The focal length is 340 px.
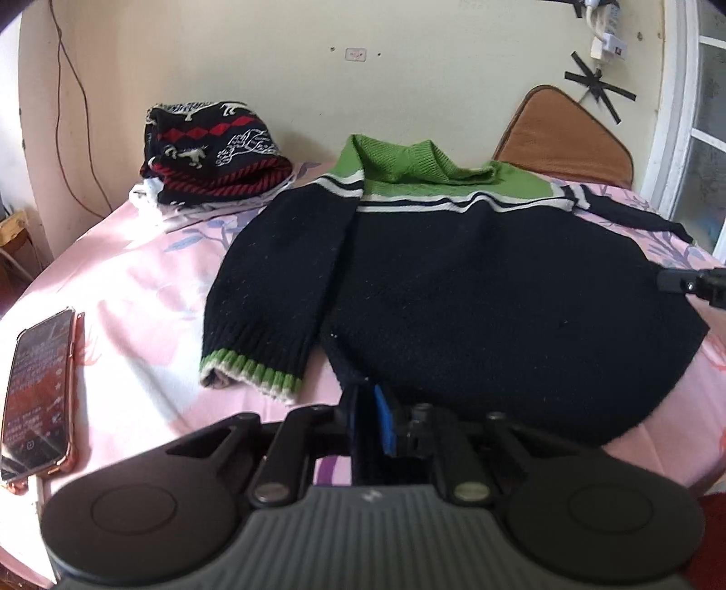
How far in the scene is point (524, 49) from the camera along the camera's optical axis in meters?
0.45

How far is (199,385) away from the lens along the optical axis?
171 millimetres

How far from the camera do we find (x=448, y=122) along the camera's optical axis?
1.759ft

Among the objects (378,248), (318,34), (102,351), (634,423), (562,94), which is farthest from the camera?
(562,94)

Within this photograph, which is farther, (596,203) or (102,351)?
(596,203)

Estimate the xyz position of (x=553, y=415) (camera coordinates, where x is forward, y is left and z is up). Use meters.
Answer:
(0.163, -0.099, -0.058)

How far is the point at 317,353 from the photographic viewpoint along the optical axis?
0.656ft

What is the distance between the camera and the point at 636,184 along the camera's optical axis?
2.106 ft

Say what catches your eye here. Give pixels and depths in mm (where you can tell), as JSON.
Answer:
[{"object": "pink sheet", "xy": [136, 291], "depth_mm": 239}, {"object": "phone", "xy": [39, 400]}, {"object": "small navy sweater", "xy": [490, 295], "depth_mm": 245}, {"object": "brown cushion", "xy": [567, 136], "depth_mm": 549}]

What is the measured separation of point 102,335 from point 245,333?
122 mm

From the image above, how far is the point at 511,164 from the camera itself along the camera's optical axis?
23.06 inches

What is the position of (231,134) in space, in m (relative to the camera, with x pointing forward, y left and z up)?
(0.379, 0.188, 0.233)

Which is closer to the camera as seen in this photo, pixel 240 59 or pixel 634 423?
pixel 634 423

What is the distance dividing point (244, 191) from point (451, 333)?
0.963 feet

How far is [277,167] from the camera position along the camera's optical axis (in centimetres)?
36.9

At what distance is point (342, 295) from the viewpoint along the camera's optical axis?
0.795 ft

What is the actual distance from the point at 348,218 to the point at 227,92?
1.201ft

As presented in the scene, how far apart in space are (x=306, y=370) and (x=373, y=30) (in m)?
0.55
